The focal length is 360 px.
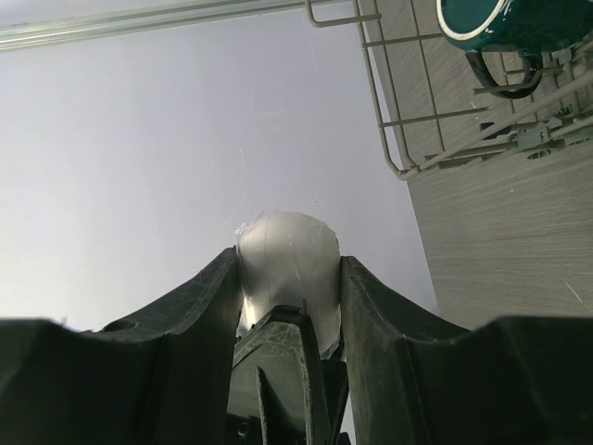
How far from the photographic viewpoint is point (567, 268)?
1.199 feet

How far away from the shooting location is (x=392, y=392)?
71 millimetres

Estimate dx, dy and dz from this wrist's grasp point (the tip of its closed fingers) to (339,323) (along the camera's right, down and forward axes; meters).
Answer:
(0.020, 0.025, 0.003)

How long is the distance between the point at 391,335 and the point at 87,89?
0.821 metres

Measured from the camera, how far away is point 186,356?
0.073 metres

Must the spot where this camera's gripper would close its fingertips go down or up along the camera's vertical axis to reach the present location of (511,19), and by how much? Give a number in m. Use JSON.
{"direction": "up", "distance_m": 0.148}

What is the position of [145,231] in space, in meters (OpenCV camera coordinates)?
(-0.294, 0.018, 0.694)

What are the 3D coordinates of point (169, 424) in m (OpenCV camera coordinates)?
(-0.025, 0.039, 0.069)

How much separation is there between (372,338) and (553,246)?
0.382 m

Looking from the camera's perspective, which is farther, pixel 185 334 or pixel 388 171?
pixel 388 171

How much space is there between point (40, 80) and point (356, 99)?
0.630m

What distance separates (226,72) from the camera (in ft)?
2.439

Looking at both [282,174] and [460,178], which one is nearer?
[460,178]

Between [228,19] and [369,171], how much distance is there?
17.10 inches

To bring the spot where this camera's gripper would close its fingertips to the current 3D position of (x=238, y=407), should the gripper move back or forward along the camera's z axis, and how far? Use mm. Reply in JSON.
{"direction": "forward", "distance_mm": 23}

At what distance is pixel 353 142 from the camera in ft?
2.492

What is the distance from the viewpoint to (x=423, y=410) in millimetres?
60

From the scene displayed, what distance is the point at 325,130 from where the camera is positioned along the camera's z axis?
0.755 metres

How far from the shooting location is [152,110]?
0.719 m

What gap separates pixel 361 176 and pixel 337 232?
0.127 m

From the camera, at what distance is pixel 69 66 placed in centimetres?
70.8

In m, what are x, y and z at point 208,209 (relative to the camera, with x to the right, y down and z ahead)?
(-0.175, -0.026, 0.713)

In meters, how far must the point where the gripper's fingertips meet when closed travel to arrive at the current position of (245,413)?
0.081

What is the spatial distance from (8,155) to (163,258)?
13.80 inches

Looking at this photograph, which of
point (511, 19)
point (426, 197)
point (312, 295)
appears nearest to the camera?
point (312, 295)

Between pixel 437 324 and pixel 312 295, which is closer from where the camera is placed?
pixel 437 324

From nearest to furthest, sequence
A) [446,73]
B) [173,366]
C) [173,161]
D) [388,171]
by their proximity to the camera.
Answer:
[173,366]
[446,73]
[173,161]
[388,171]
